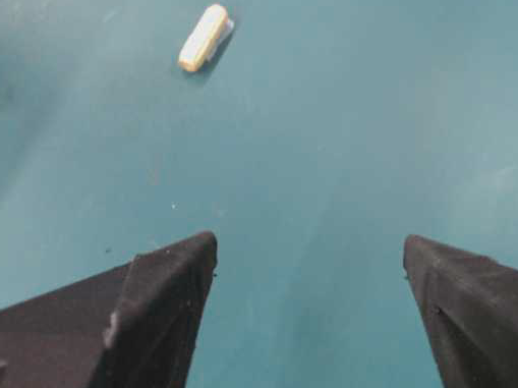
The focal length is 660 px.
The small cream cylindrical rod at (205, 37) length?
approximately 2.5 cm
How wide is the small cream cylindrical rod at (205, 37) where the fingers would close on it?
approximately 1.0 cm
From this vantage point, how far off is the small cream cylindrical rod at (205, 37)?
approximately 21.5 cm
